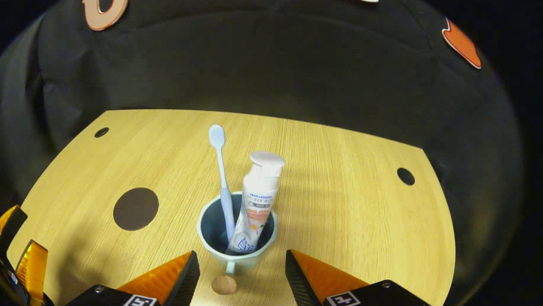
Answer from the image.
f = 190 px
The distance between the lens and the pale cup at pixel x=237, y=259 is 15.2 cm.
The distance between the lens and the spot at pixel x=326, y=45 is 31.6 cm.
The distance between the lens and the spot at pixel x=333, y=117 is 47.1 cm.
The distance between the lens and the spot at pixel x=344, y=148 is 43.0 cm.
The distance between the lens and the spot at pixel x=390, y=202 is 31.9 cm.
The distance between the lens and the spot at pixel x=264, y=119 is 51.0 cm.
